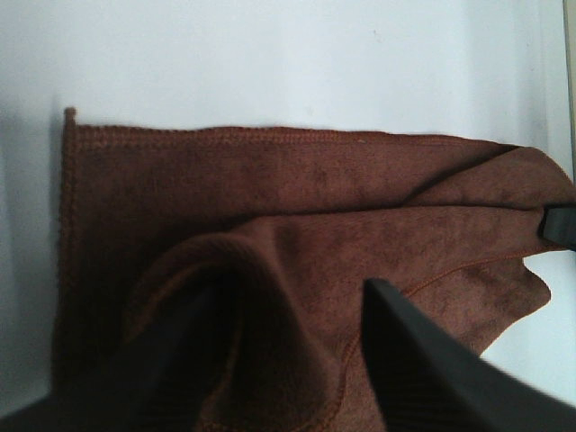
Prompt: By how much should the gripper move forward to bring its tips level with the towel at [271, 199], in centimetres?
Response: It's 4.8 cm.

